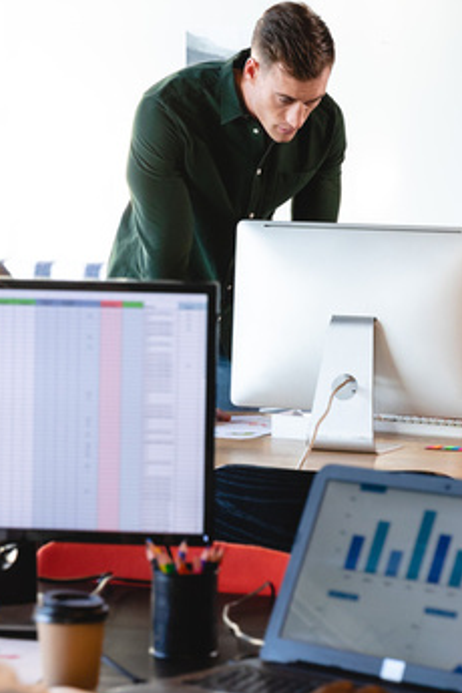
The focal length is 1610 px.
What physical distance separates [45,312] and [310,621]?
1.96 feet

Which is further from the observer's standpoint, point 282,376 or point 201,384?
point 282,376

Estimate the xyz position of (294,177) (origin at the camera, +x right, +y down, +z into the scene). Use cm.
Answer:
(16, -43, 405)

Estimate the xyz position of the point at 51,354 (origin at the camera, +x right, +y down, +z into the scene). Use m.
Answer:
(-0.23, 0.01, 2.09)

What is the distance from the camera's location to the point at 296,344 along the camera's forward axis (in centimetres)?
327

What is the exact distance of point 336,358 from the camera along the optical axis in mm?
3202

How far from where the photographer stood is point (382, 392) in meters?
3.26

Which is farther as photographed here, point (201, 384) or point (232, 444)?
point (232, 444)

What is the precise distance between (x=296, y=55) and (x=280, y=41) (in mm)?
53

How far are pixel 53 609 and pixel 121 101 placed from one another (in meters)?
6.20

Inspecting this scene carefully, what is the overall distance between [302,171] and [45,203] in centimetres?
394

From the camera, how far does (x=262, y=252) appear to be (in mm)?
3245

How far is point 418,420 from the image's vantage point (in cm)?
354

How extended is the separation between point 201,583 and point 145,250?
6.56 ft

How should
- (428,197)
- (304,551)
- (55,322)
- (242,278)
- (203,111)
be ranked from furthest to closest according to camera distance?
(428,197)
(203,111)
(242,278)
(55,322)
(304,551)

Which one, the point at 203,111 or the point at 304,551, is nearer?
the point at 304,551

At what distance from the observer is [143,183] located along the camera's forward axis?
3.76 metres

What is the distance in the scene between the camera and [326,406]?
3.23 m

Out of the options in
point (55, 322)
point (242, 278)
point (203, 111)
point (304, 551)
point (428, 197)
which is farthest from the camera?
point (428, 197)

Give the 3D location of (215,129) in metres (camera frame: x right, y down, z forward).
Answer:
(-0.04, -0.53, 3.90)

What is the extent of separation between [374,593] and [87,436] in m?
0.53

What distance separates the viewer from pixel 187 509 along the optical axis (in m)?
2.06

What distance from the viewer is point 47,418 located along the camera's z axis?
6.83 feet
